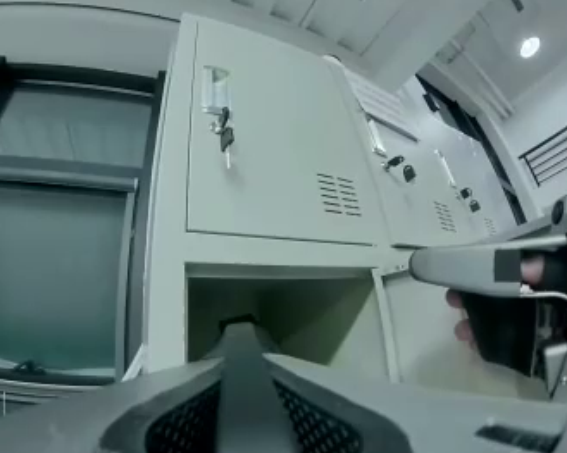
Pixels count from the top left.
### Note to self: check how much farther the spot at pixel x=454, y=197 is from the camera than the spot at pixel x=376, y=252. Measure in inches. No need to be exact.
9

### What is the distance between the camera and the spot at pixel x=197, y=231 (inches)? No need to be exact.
9

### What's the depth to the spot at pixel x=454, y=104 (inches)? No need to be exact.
173

